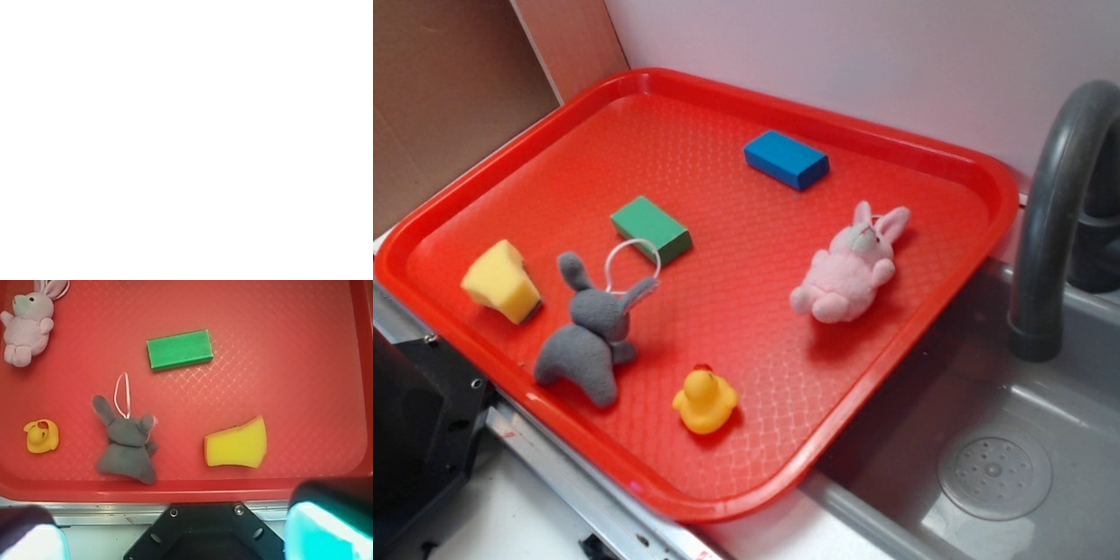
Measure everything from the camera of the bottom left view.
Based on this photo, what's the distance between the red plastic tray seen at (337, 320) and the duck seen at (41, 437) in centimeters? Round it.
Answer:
31
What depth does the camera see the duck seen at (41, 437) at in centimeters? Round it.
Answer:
27
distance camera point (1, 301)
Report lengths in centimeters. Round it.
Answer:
29
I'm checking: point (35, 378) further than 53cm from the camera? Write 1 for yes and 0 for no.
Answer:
0
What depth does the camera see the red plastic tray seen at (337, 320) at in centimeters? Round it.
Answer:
30
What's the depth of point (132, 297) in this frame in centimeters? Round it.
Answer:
29
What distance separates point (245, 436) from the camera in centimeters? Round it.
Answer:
26
